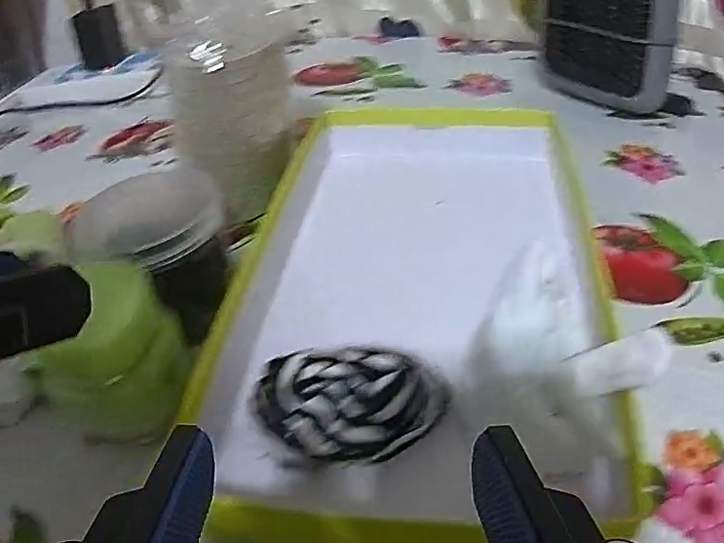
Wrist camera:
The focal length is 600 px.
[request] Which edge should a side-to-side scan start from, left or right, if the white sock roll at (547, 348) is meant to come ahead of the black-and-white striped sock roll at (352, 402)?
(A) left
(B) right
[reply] B
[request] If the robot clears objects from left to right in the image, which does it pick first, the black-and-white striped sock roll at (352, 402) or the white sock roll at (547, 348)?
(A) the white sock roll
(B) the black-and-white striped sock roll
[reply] B
